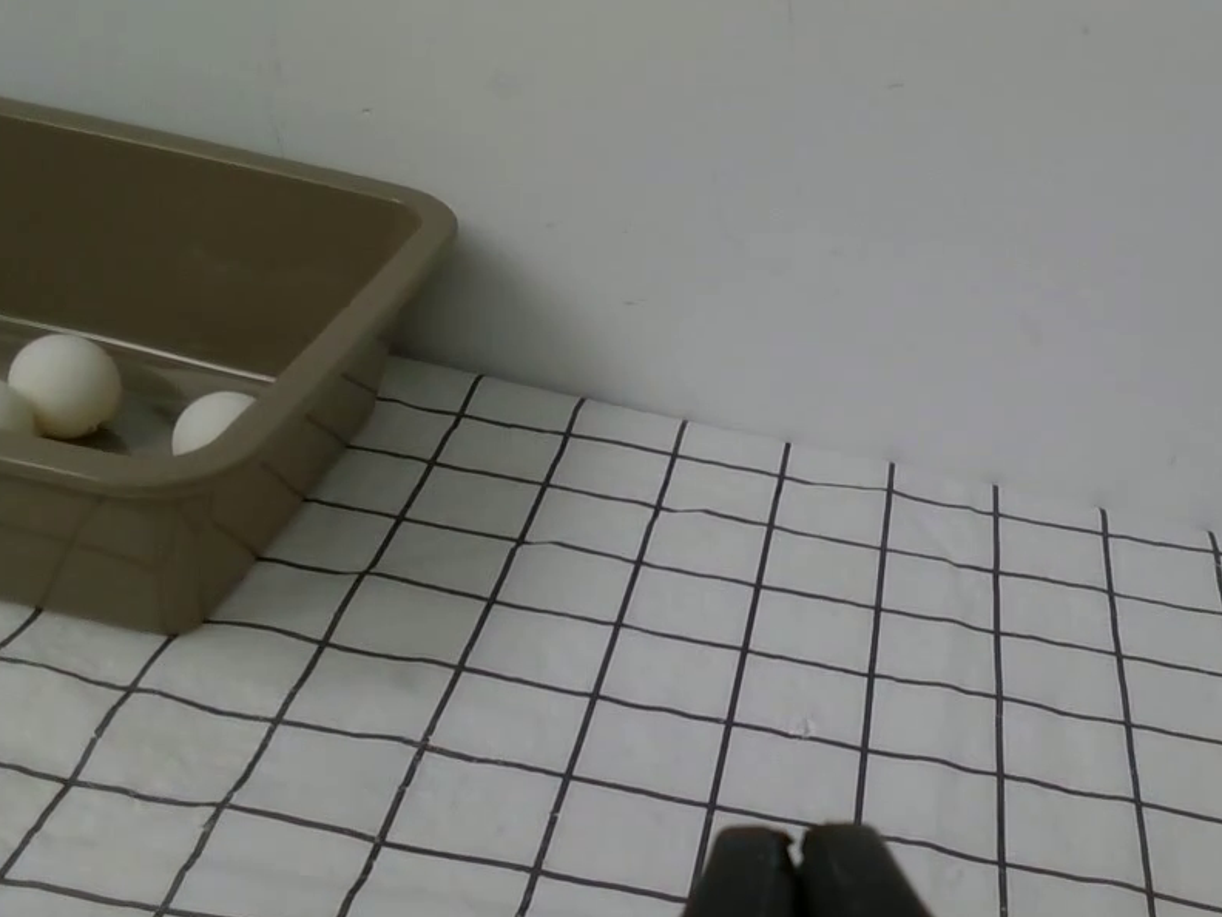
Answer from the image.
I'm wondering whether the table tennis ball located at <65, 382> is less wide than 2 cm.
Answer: No.
